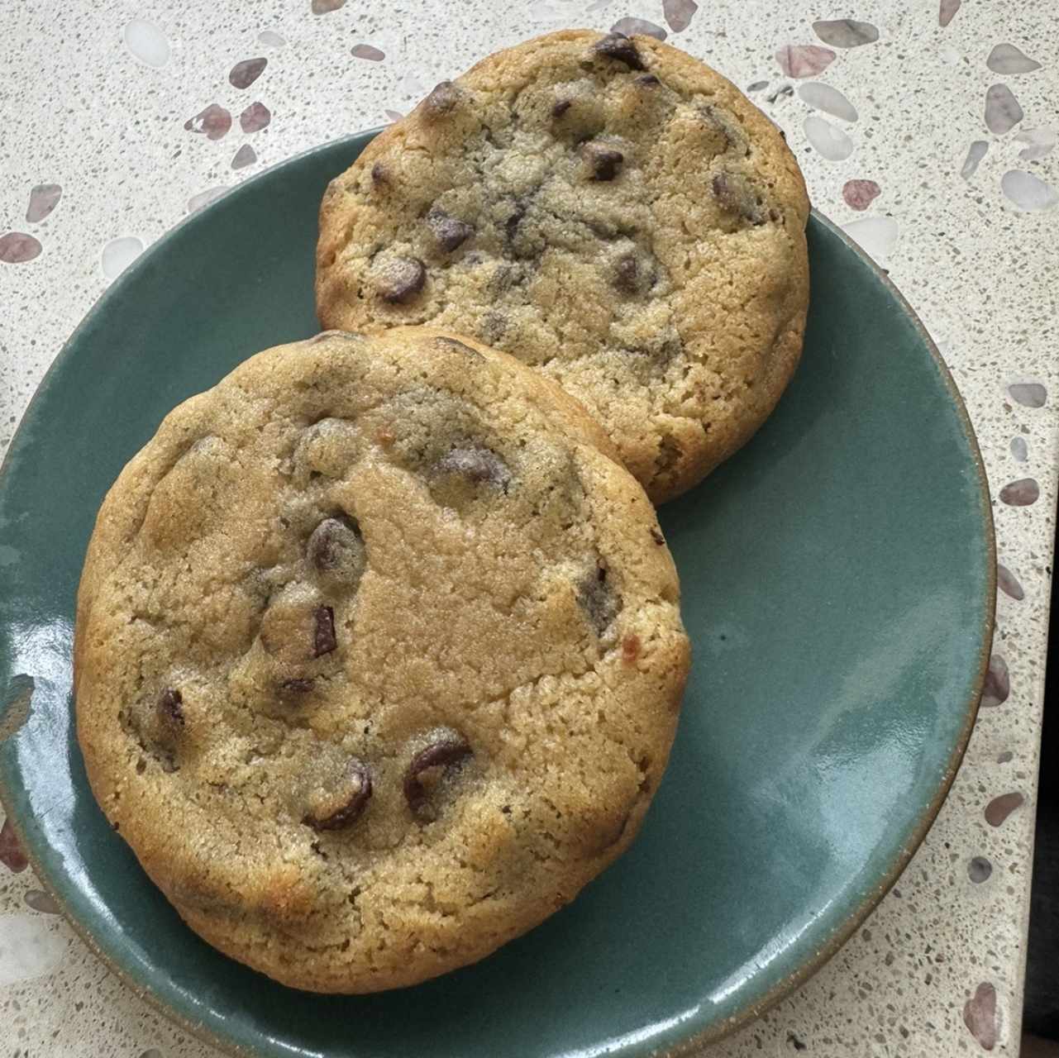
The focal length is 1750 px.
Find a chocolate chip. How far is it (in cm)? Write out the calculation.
Pixel: (432, 760)
Opposite edges: (404, 798), (459, 735)
Apparent size = √((459 − 404)² + (798 − 735)²) = 84 px
True size ≈ 1.3 cm
Distance from the camera = focal length × true size / apparent size = 1750 × 1.3 / 84 = 27.1 cm
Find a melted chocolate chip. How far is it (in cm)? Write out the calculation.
Pixel: (475, 466)
Opposite edges: (440, 459), (511, 474)
Apparent size = √((511 − 440)² + (474 − 459)²) = 73 px
True size ≈ 1.1 cm
Distance from the camera = focal length × true size / apparent size = 1750 × 1.1 / 73 = 26.4 cm
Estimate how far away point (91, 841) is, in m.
0.282
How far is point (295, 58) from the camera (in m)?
0.383
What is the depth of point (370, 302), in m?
0.303
